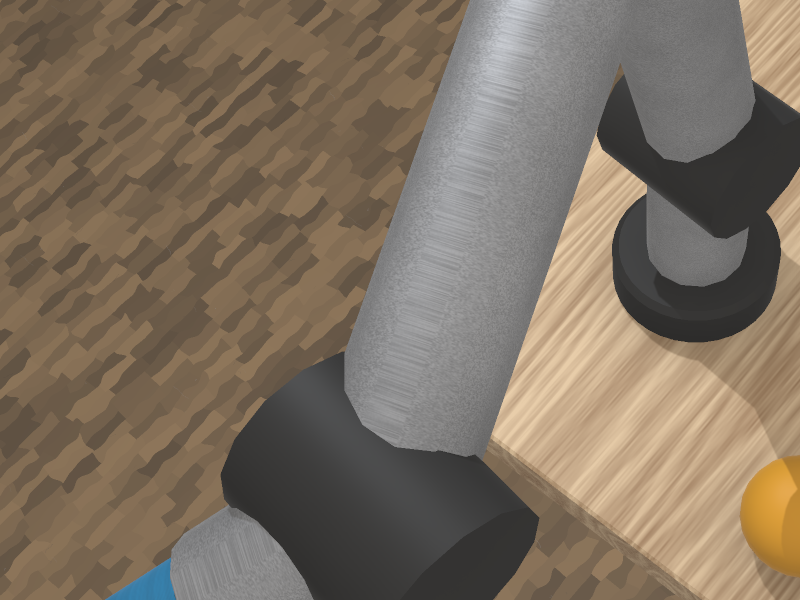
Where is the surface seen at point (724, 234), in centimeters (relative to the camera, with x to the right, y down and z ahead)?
(16.8, -3.4, 69.2)

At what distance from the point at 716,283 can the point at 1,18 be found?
5.592ft

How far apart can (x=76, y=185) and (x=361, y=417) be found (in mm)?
1638

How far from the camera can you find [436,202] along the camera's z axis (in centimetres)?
44.1

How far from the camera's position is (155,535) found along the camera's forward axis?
1.690 m

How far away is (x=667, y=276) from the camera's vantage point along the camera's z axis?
78.0cm

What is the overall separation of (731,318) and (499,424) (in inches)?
5.83

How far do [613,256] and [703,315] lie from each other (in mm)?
66

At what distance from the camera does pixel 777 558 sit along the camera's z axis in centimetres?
68.7

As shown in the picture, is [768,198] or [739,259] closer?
[768,198]

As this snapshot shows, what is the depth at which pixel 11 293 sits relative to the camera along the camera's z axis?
1911 mm

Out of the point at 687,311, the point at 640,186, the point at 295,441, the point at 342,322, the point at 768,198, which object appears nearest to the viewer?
the point at 295,441

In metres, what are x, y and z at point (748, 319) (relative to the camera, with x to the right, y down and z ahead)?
(0.205, 0.011, 0.784)

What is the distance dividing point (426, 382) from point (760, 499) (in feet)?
1.059

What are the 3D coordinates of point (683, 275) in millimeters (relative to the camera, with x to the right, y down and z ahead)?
(163, -14, 768)

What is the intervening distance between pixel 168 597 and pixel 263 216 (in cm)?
146.9

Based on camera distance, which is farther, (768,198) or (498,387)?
(768,198)

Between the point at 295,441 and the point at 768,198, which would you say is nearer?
the point at 295,441

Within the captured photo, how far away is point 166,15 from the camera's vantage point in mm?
2135

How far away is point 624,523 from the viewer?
0.748 metres

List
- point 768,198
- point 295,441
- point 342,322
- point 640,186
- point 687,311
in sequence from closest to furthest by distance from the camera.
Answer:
point 295,441, point 768,198, point 687,311, point 640,186, point 342,322

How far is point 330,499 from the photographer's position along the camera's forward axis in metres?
0.425

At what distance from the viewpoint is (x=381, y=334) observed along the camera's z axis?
0.440 m
